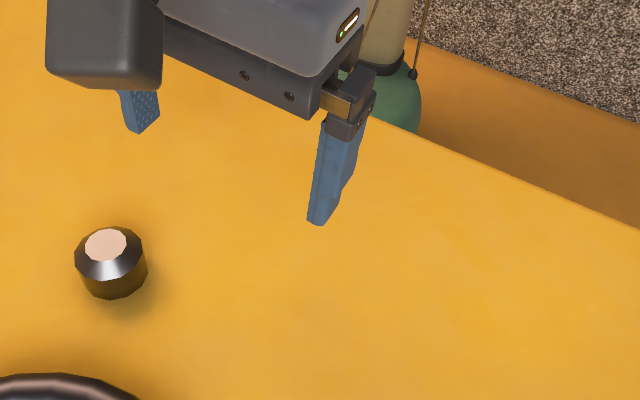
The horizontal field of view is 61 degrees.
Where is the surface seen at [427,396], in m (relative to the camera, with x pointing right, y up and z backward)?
(0.068, -0.124, -0.345)

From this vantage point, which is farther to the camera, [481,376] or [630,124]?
[630,124]

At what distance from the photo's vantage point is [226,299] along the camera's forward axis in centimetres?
37.6

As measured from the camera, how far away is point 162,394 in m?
0.331

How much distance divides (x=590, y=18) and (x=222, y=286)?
168.3 cm

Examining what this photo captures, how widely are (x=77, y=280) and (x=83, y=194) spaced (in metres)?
0.077

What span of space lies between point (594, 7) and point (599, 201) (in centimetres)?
58.7

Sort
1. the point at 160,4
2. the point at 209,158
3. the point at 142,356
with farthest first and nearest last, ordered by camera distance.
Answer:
the point at 209,158 → the point at 142,356 → the point at 160,4

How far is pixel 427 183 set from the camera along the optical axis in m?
0.462

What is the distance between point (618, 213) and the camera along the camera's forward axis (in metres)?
1.550

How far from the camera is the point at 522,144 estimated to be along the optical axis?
1698 millimetres

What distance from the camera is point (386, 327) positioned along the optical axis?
0.373 meters

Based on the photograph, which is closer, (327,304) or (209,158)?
(327,304)

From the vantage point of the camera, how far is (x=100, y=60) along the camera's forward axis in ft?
0.448

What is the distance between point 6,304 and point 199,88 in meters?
0.249

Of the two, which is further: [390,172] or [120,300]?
[390,172]

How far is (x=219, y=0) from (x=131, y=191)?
0.264 metres

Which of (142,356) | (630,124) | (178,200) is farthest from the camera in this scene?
(630,124)

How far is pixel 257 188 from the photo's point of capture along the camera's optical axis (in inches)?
17.37

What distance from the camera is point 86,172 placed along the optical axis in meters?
0.435

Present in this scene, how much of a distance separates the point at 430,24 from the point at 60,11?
6.384ft

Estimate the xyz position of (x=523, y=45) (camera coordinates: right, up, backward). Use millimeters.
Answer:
(679, 516, -1827)

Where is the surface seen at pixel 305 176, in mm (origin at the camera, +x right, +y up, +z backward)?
(-12, 20, -454)
